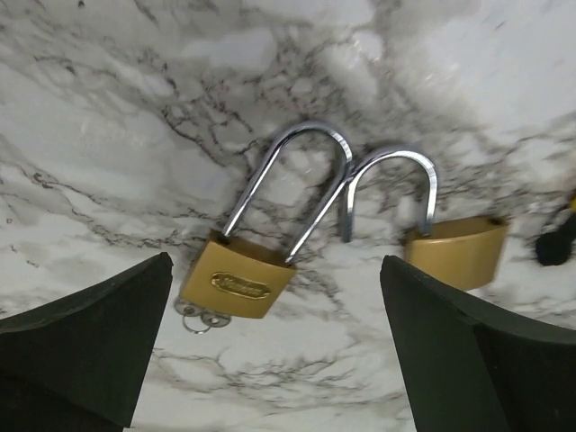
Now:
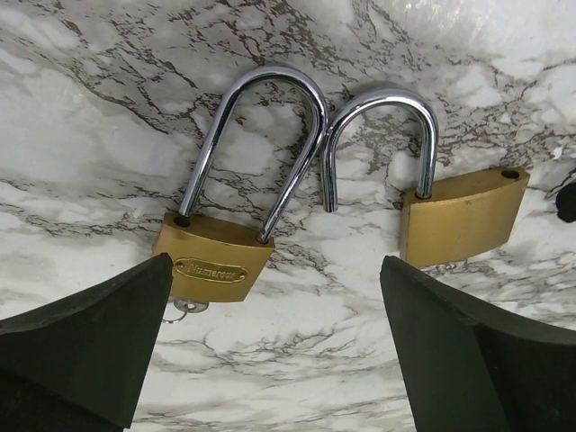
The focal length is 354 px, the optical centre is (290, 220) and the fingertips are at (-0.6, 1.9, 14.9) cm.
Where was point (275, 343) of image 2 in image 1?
[281, 366]
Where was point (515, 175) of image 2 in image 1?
[499, 222]
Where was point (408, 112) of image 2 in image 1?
[415, 164]
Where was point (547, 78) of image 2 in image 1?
[523, 147]
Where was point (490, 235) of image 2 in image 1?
[478, 273]
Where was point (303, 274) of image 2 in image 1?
[316, 299]
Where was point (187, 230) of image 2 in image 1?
[228, 248]
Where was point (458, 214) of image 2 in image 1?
[452, 252]
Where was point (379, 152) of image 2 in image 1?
[389, 195]
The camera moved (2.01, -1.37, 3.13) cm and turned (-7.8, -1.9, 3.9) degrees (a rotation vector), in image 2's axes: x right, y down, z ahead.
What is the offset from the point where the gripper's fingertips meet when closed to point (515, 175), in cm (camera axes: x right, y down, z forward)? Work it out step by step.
In image 1: (499, 222)
Lens distortion: small, but there's too little parallax to triangulate reliably
Estimated depth ≈ 18.9 cm
Right of the camera ≈ 12.2 cm
Down from the camera ≈ -2.5 cm
From the fingertips = (right, down, depth) - fingertips = (12.2, -2.5, 18.9) - (-0.6, 1.9, 14.9) = (12.8, -4.4, 4.0) cm
Would closing now pinch that exact spot? no
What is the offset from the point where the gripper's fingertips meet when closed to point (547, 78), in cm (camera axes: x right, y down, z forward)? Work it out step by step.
In image 1: (523, 147)
Lens distortion: small
With the camera's turn undone = (523, 147) rotated by (7.8, 1.9, -3.9) degrees = (543, 75)
Parallax in x = 543 - 547 = -4 px, too small to triangulate
Estimated depth ≈ 16.4 cm
Right of the camera ≈ 12.1 cm
Down from the camera ≈ -6.7 cm
From the fingertips = (right, down, depth) - fingertips = (12.1, -6.7, 16.4) - (-0.6, 1.9, 14.9) = (12.7, -8.6, 1.5) cm
Would closing now pinch that exact spot? no
